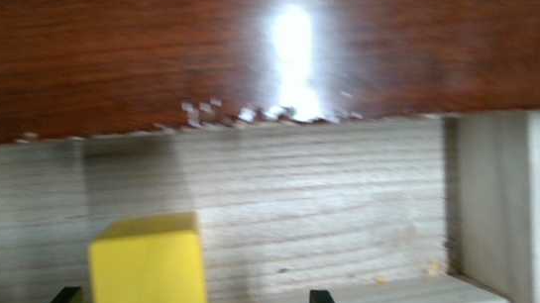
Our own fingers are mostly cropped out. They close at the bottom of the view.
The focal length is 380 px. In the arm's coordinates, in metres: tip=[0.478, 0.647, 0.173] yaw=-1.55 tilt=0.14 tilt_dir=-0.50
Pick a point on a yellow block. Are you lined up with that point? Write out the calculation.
Yellow block: at (147, 261)
Spot straight below the gripper: (199, 290)
Gap right in the image ≈ -0.024 m
Gap up in the image ≈ 0.014 m
Image right, in the arm's axes = (cos(yaw), sin(yaw)) = (cos(-1.55), sin(-1.55)) = (0.021, -1.000)
Image up, in the arm's axes = (-sin(yaw), cos(yaw)) = (1.000, 0.021)
Move = gap right × image right + gap up × image up = -0.024 × (0.021, -1.000) + 0.014 × (1.000, 0.021) = (0.013, 0.024) m
Target = tip + move = (0.478, 0.647) + (0.013, 0.024) = (0.491, 0.671) m
Length of the move = √(0.013² + 0.024²) = 0.027 m
Lined up (within 0.02 m)? 0.027 ≥ 0.02, so no
